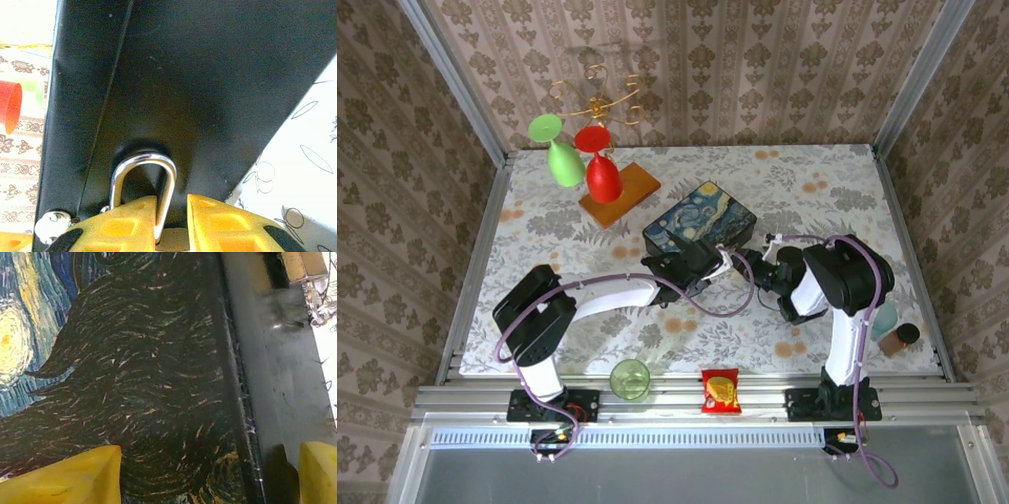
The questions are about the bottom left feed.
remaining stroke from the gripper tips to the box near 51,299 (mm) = 36
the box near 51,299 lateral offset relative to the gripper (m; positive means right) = -0.05
